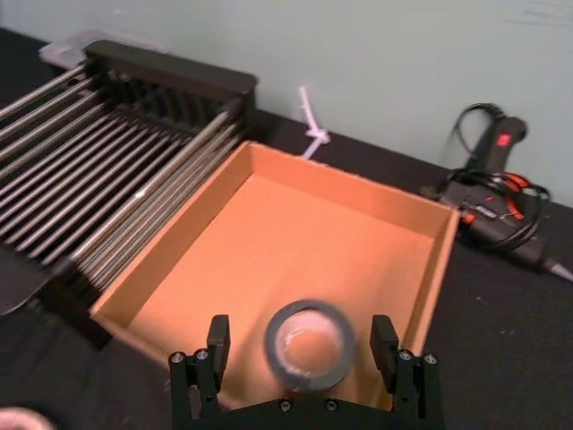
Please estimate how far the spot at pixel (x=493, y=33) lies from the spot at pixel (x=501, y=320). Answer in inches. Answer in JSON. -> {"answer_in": 8.7}
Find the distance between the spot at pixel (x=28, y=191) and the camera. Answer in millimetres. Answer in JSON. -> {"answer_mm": 355}
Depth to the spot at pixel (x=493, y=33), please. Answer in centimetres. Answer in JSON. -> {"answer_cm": 27.4}
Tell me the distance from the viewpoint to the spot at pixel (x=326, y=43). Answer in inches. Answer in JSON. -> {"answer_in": 13.8}
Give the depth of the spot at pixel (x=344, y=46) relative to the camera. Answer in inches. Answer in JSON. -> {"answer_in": 13.5}
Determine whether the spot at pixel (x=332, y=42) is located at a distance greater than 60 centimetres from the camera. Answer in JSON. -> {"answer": false}
